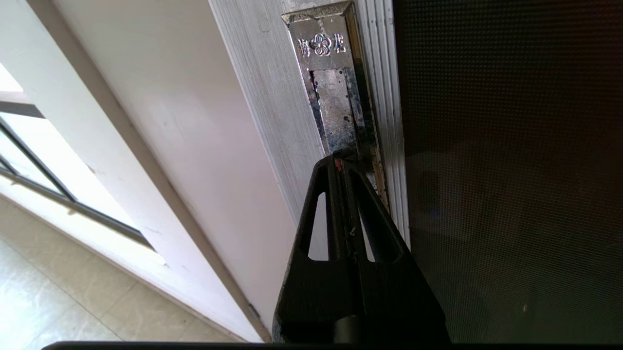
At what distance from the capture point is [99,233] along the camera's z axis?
6.258ft

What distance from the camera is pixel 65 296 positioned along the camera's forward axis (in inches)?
83.43

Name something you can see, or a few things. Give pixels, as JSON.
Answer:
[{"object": "worn metal latch plate", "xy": [331, 87]}]

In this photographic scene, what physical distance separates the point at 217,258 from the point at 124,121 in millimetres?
529

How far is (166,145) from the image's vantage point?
72.3 cm

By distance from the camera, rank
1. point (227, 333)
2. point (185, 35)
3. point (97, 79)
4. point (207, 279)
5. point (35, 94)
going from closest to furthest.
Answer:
point (185, 35), point (97, 79), point (35, 94), point (207, 279), point (227, 333)

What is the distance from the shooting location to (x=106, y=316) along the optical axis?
193.4cm

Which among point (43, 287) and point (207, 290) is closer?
point (207, 290)

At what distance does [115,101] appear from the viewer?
724 millimetres

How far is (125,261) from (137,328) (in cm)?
41.0

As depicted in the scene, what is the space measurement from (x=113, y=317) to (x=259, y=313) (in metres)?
1.266

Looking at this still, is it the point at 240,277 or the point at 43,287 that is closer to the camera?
the point at 240,277

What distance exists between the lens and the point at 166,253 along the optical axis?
4.158ft

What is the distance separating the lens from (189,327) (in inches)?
68.94

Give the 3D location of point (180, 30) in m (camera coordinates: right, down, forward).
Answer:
(-0.191, -0.209, 0.451)

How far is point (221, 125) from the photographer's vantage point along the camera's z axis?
0.550m

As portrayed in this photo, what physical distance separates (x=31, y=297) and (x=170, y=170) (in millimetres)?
2270

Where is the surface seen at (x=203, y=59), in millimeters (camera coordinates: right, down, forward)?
(-163, -173, 466)
